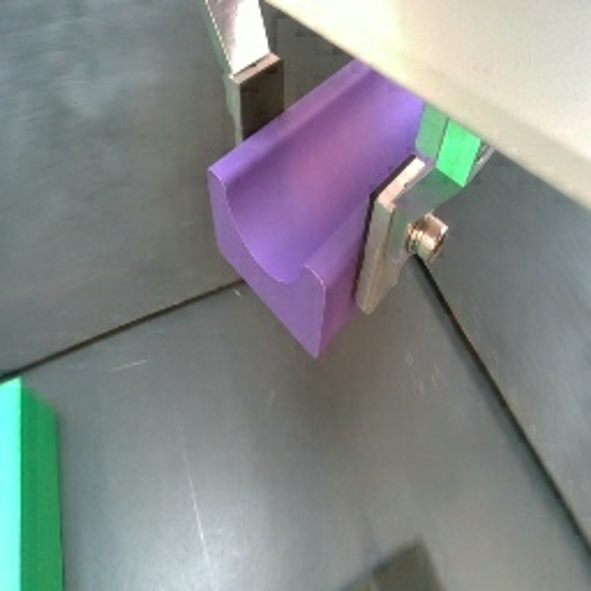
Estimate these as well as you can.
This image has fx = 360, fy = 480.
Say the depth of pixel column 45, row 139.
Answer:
Roughly 10.7 inches
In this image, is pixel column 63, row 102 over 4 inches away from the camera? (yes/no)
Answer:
Yes
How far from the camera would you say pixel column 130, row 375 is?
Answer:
Roughly 11.9 inches
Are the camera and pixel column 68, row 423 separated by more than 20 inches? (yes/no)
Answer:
No
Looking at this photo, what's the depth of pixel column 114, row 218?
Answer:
Roughly 11.7 inches
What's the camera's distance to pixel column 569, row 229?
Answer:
Roughly 11.0 inches
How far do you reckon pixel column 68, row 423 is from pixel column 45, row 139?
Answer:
Roughly 6.5 inches
